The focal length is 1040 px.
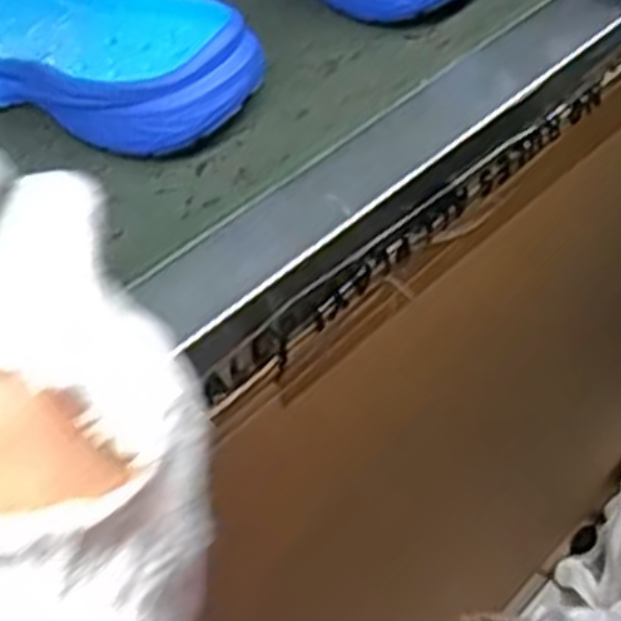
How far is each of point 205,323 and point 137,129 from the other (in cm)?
10.7

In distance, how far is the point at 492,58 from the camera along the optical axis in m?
0.475

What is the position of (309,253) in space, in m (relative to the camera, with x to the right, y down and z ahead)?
(0.000, -0.023, 0.405)

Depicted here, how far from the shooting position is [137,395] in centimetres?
28.2

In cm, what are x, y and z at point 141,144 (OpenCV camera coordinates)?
(-7.3, -7.2, 44.8)

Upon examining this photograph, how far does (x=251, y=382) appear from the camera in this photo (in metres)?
0.405

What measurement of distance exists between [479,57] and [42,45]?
0.212 metres

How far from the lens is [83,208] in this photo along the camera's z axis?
0.315 m

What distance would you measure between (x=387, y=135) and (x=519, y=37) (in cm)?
9.7

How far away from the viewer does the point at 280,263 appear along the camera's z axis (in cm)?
39.9

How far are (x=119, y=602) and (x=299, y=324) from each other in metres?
0.169

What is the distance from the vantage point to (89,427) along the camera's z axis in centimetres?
26.9

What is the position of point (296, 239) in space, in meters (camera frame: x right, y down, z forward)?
(-0.005, -0.028, 0.405)

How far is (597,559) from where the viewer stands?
739mm

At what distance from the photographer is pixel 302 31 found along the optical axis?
51.4cm

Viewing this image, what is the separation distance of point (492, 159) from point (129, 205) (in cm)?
16.0

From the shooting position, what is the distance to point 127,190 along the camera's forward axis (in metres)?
0.444
